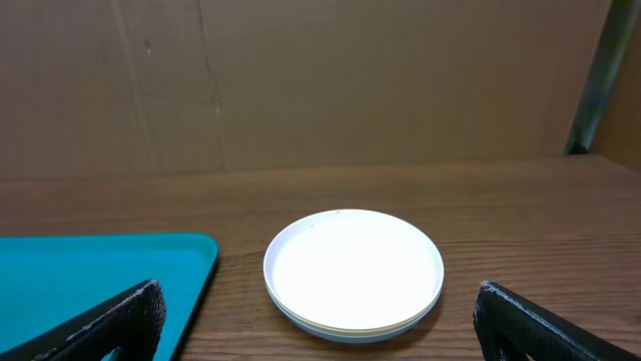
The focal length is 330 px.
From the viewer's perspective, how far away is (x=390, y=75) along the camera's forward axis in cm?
56.8

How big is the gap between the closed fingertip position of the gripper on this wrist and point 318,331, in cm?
20.4

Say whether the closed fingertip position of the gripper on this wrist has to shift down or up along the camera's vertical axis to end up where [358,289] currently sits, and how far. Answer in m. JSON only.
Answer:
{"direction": "down", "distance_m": 0.077}

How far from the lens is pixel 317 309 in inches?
12.17

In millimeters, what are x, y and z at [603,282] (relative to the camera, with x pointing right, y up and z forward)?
(294, -106, 331)

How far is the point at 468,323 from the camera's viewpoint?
0.29 meters

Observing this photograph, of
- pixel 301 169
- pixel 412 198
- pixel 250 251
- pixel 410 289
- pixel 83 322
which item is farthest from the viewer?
pixel 301 169

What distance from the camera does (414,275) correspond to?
1.101 ft

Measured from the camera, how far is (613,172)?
0.55 metres

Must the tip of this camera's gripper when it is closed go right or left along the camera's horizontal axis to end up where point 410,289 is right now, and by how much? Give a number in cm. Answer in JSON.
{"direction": "right", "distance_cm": 9.2}

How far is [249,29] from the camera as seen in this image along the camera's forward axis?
54.0 centimetres

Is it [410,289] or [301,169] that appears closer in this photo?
[410,289]

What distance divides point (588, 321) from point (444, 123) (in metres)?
0.39

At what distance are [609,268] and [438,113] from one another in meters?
0.34

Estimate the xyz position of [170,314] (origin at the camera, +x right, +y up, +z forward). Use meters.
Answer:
(-0.145, -0.134, 0.319)

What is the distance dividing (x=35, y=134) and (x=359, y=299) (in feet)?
2.24

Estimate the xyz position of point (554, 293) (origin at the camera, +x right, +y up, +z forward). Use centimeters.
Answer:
(23.6, -11.4, 32.1)

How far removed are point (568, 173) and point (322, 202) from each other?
430 mm

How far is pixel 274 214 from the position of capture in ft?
1.59

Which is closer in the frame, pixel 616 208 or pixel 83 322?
pixel 83 322

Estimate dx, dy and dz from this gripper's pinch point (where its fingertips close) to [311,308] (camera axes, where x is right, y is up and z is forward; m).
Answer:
(-0.005, -0.089, 0.215)

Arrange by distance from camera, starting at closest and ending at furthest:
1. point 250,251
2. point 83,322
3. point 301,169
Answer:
point 83,322 → point 250,251 → point 301,169

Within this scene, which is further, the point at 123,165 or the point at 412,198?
the point at 123,165

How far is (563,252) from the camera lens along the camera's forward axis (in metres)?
0.38

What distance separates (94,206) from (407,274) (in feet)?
1.66

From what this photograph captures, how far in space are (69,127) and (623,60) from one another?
1010mm

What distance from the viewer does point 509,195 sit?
1.643 feet
